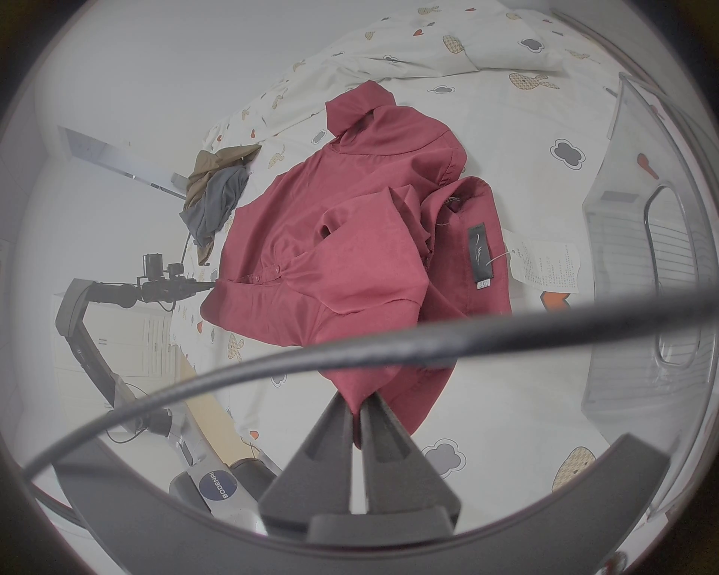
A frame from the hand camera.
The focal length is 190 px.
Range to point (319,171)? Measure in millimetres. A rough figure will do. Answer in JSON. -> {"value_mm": 325}
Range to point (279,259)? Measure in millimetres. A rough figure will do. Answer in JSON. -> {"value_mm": 321}
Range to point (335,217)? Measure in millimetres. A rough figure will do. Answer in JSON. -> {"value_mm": 195}
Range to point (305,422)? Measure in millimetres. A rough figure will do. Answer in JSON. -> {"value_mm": 248}
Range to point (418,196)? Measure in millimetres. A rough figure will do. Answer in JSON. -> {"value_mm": 193}
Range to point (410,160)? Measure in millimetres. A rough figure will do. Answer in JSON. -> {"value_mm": 174}
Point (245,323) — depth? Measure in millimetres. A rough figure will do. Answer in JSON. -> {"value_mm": 336}
